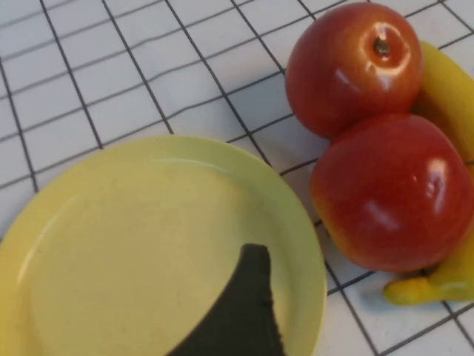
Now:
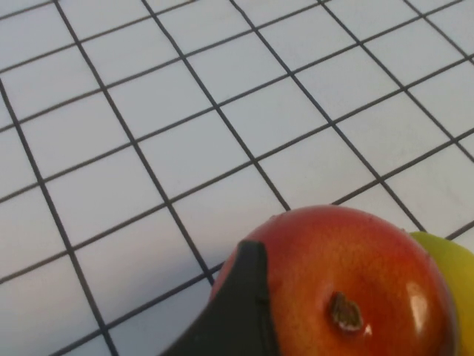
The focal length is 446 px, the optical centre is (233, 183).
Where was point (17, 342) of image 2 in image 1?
[185, 105]
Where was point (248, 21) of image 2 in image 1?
out of view
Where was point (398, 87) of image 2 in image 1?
out of view
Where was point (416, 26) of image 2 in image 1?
out of view
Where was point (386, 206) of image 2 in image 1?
hidden
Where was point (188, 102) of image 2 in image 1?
out of view
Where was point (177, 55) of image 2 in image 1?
out of view
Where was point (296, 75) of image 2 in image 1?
out of view
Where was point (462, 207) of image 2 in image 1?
[450, 44]
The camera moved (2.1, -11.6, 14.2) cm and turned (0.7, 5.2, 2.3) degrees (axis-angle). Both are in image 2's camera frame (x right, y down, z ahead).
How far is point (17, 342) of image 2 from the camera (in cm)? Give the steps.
Same point in image 1: (185, 105)
Lens distortion: small
With the camera's turn undone = (185, 105) rotated by (-0.7, -5.2, -2.3) degrees = (141, 112)
Disparity in y = 112 - 342 = -230 px
Pixels from centre = 112 - 183 = -71 px
Depth = (focal length · move down - pixels from centre · move ahead) / disparity = (446 · (-11.6) - (-71) · 14.2) / (-230) = (-5173.6 - (-1008.2)) / (-230) = -4165.4 / (-230) = 18.1 cm
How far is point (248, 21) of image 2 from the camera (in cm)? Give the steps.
Same point in image 1: out of view, so can't triangulate
Estimated depth ≈ 26.7 cm
